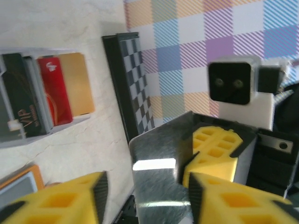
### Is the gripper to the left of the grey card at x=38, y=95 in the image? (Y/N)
N

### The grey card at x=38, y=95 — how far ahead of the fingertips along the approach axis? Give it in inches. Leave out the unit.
4.8

